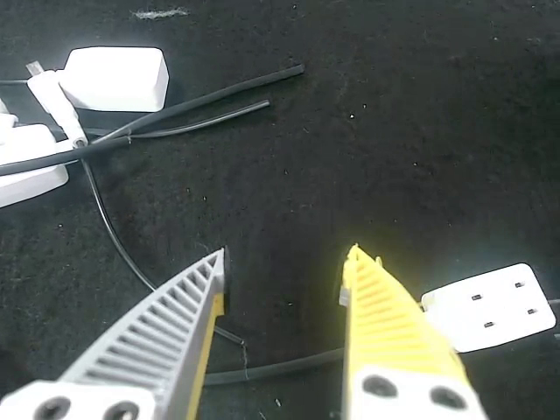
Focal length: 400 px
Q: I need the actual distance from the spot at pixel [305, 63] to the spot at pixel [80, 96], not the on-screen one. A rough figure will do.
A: approximately 13 cm
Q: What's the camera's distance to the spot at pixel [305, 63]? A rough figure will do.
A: approximately 24 cm
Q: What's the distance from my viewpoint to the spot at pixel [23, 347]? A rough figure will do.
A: approximately 17 cm
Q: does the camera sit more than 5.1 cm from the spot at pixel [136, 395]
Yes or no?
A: yes
